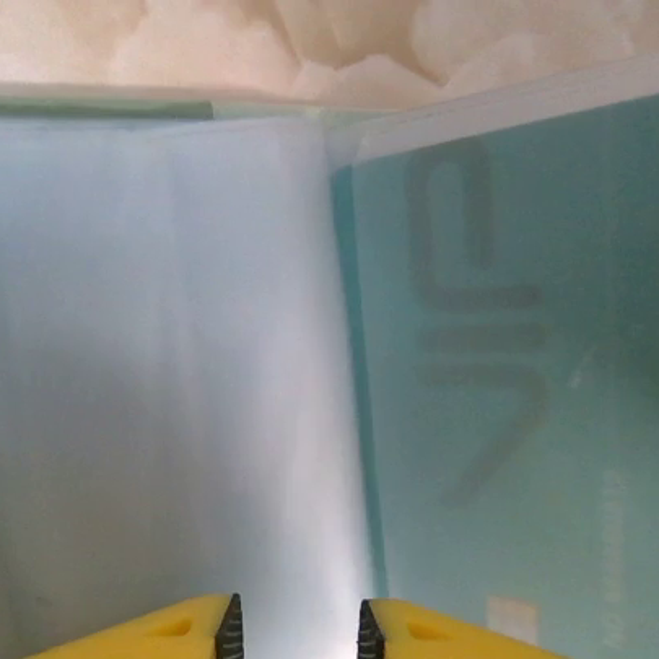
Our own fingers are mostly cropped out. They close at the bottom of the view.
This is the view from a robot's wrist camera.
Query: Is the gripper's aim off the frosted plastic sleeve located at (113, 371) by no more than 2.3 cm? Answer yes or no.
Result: no
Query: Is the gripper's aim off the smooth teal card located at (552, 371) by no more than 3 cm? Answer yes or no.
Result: no
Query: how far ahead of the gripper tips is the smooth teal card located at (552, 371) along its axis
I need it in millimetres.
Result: It's 9 mm.
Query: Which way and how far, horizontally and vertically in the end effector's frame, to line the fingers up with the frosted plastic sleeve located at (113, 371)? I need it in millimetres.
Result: You'd move 25 mm to the left and 37 mm up.
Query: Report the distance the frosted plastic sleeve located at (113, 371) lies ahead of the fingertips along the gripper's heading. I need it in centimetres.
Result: Close to 0.8 cm.
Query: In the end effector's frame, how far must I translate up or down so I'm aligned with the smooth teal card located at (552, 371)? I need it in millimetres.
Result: For the arm to point straight at the smooth teal card located at (552, 371), its up/down shift in the gripper's frame is 37 mm up.
